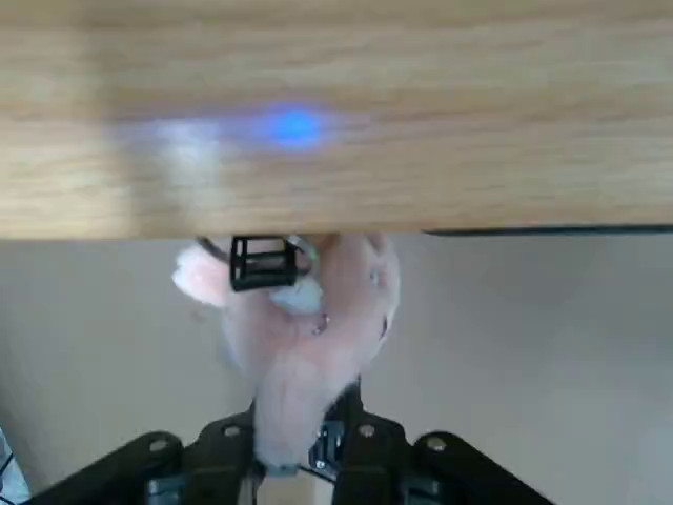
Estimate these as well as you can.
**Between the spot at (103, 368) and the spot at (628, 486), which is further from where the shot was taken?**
spot at (628, 486)

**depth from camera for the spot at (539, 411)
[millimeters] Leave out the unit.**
512

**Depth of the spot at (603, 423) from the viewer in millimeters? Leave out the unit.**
523

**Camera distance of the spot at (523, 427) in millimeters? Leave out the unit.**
523

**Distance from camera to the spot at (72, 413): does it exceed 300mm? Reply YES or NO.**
YES

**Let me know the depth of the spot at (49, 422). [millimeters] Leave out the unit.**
505

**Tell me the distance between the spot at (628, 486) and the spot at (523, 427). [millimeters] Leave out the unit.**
202

